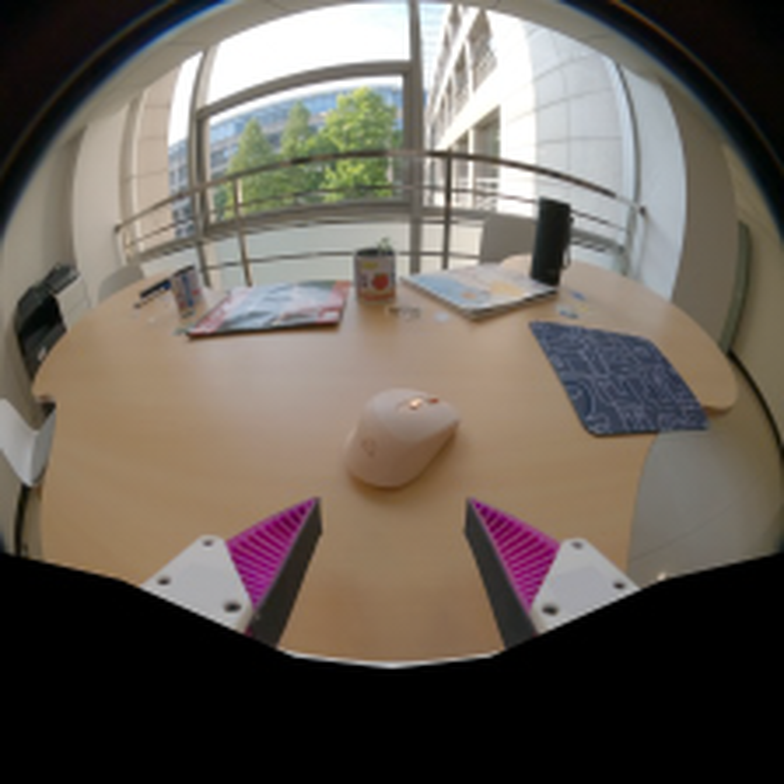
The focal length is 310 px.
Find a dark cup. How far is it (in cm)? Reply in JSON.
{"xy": [554, 225], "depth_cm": 54.3}
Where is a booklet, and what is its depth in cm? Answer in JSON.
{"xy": [309, 302], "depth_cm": 50.5}
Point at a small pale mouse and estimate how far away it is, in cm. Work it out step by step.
Pixel: (397, 435)
Edges: (361, 419), (433, 455)
Apparent size = √((433 − 361)² + (455 − 419)²) = 80 px
Physical size ≈ 6.5 cm
Depth = focal length × physical size / apparent size = 310 × 6.5 / 80 = 25.2 cm
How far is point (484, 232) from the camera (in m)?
1.22
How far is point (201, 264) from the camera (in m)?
1.82
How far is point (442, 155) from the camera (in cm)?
130.4
